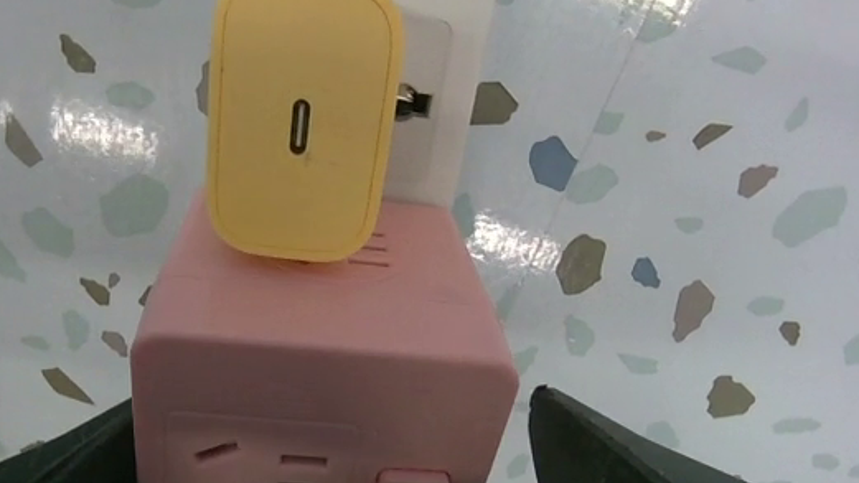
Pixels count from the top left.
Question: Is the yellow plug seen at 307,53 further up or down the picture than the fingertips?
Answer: up

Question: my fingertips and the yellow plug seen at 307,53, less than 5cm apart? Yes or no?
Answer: no

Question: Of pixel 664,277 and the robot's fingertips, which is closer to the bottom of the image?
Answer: the robot's fingertips

